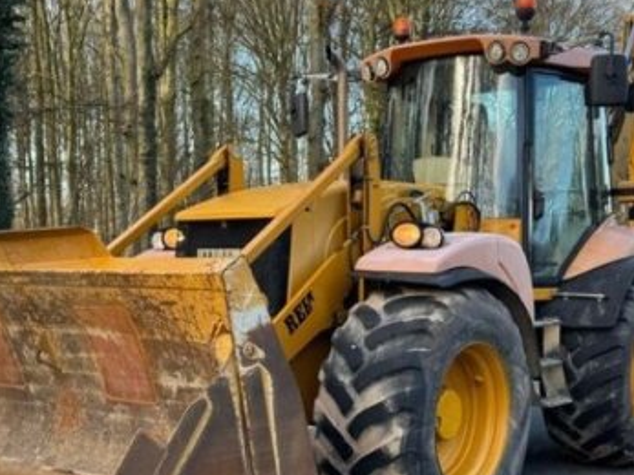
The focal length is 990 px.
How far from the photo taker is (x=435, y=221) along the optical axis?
18.6 ft

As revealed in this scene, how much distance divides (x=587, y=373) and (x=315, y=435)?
2.43m

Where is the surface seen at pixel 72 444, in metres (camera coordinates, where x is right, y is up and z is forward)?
(-1.14, -0.97, 4.58)

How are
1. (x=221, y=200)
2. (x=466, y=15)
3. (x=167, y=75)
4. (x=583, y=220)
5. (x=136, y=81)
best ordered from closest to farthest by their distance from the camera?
(x=221, y=200), (x=583, y=220), (x=136, y=81), (x=167, y=75), (x=466, y=15)

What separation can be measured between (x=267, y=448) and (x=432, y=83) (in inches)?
121

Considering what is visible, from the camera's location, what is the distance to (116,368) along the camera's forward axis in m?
4.46

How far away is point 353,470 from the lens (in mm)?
4238

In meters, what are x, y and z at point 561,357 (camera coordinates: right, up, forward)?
(1.54, -0.75, 6.13)

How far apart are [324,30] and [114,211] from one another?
38.7 feet

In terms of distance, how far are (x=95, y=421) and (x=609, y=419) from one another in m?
3.29

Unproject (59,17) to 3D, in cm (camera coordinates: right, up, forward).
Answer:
(-701, 596, 2778)

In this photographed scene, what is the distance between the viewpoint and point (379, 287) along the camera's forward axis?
16.0ft

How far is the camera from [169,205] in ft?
19.7

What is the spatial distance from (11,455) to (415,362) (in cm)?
199

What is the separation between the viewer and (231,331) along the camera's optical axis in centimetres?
388

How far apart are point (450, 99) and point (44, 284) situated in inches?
109

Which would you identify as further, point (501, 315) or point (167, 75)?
point (167, 75)

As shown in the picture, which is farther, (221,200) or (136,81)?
(136,81)

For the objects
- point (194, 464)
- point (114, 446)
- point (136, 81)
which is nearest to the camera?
point (194, 464)

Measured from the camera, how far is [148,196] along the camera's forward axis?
1716cm

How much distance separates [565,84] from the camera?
6.36 m

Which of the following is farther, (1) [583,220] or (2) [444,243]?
(1) [583,220]

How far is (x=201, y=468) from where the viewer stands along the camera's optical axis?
11.6 feet
